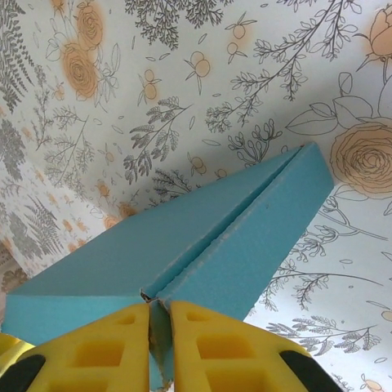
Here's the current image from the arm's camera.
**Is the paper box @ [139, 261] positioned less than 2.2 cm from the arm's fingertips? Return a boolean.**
false

